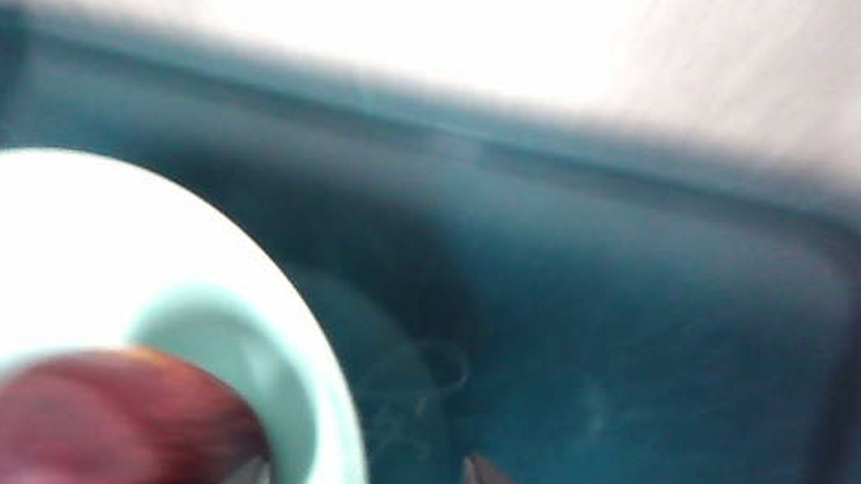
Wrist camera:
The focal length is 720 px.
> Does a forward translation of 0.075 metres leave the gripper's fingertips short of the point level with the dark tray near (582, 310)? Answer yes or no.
No
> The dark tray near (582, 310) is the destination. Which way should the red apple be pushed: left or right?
Right
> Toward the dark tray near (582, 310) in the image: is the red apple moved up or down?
Up
